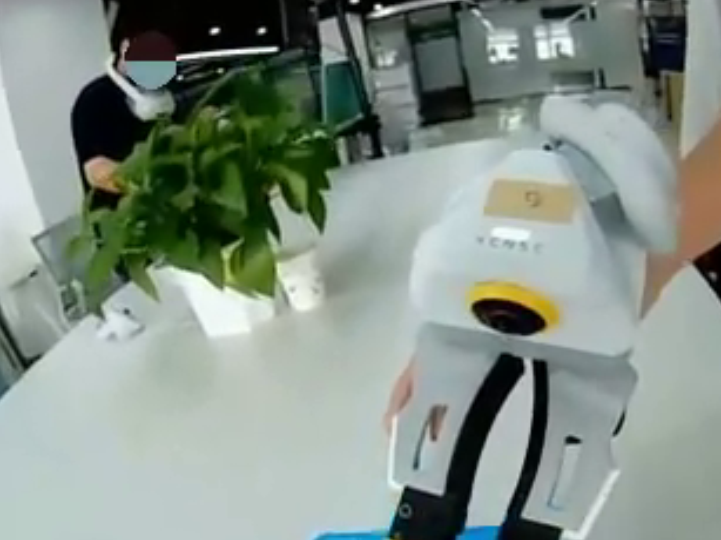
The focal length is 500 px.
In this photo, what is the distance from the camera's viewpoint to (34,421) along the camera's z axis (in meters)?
0.638

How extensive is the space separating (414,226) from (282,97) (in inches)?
15.29

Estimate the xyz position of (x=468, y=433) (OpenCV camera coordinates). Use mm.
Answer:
(39, 60, 173)

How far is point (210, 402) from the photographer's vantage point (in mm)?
539

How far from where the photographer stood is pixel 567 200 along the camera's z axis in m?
0.127

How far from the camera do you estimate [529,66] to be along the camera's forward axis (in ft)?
17.198

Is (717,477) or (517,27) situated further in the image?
(517,27)

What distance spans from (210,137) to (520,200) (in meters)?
0.544

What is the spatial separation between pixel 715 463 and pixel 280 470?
349 mm

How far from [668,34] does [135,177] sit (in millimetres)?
6193

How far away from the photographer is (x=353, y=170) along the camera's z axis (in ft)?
5.575

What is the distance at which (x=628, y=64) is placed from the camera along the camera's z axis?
16.161ft

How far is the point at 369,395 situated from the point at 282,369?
13.7 cm

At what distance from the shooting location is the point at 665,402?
0.332m

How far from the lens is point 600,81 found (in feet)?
16.648

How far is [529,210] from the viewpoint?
129 millimetres

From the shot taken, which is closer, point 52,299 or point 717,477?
point 717,477

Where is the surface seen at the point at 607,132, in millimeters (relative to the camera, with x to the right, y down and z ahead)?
(71, -43, 131)

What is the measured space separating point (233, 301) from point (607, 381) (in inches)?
22.70

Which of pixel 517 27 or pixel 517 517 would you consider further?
pixel 517 27

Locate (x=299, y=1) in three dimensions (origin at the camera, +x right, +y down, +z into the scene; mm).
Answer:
(-253, -954, 1571)

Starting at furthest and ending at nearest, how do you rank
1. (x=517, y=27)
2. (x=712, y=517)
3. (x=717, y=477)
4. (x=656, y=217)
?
1. (x=517, y=27)
2. (x=717, y=477)
3. (x=712, y=517)
4. (x=656, y=217)

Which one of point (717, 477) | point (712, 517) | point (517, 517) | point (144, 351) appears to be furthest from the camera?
point (144, 351)
